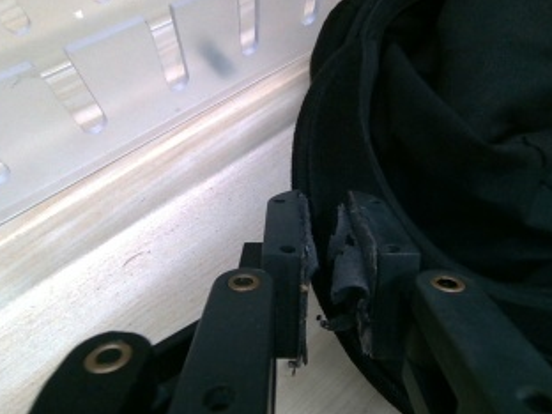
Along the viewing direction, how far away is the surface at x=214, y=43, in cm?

Around 16.3 centimetres.

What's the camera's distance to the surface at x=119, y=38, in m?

Around 0.130 metres.

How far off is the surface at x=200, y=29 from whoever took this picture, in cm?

Around 15.1 centimetres.

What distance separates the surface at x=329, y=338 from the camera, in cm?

Around 15.8 centimetres.

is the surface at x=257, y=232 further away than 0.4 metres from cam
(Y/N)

N.

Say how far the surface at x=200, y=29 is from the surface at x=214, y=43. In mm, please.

Around 12 millimetres.

